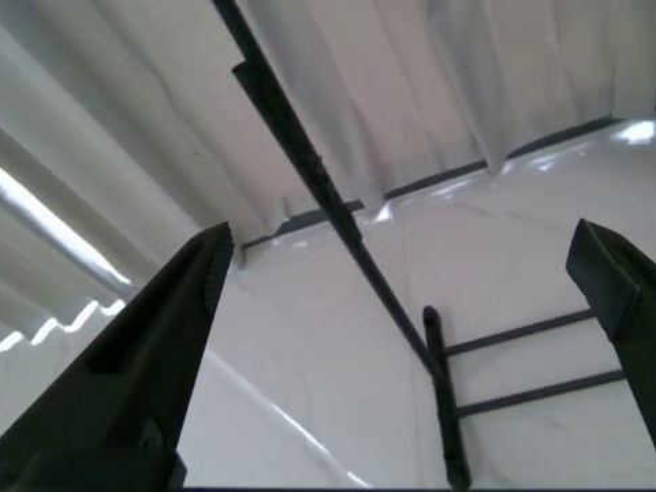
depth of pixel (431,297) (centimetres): 109.9
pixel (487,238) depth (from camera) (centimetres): 114.9
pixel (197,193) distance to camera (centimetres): 147.6
